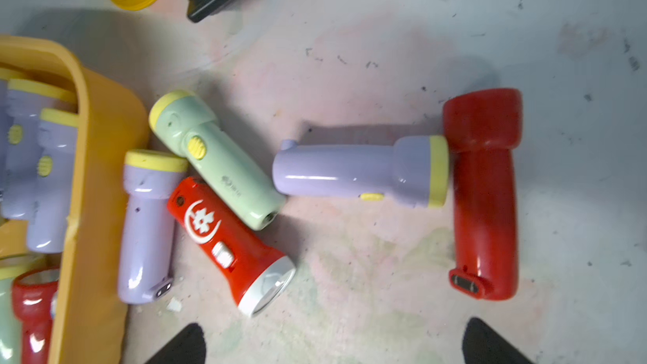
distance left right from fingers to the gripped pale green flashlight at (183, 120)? Left 11.2 cm
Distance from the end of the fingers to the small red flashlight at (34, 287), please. 28.8 cm
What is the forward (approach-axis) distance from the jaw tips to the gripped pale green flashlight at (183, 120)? 13.9 cm
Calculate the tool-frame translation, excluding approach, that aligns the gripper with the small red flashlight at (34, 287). Left 25.4 cm and down 9.0 cm
